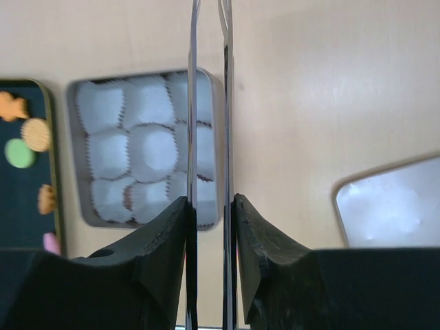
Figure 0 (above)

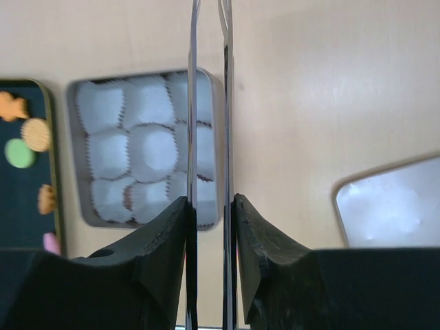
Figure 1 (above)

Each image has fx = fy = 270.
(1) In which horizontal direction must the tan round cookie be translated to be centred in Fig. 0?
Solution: right
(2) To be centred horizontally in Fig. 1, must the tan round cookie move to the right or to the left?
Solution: right
